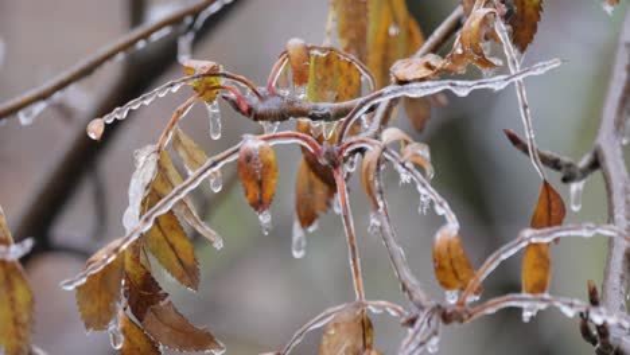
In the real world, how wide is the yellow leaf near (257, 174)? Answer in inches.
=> About 0.5 inches.
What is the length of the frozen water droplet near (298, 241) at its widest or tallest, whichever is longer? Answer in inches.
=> About 0.6 inches.
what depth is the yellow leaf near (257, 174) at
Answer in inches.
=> About 19.2 inches.
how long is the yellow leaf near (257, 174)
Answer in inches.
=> About 0.9 inches.
